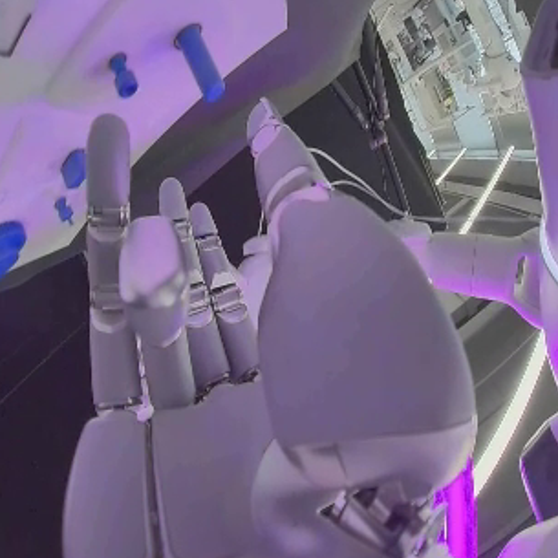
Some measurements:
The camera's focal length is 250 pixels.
Prompt: How far away from the viewer does the blue pin at (198, 61) sit? No need to be exact. Write "None" for anything that's not in the picture.
Response: 120 mm

